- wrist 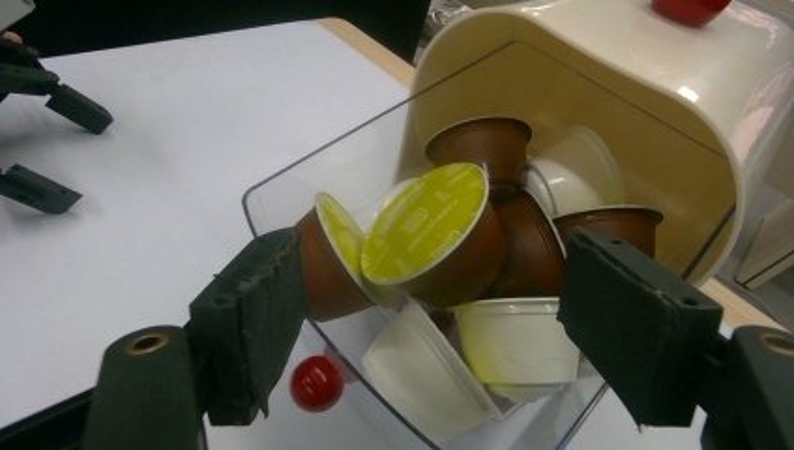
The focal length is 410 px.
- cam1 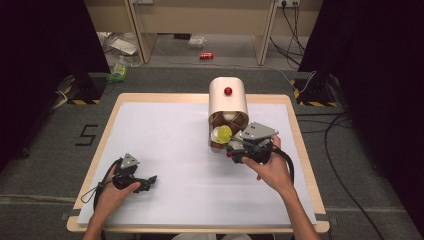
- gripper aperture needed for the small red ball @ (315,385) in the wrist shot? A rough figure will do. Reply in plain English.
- Close to 16 mm.
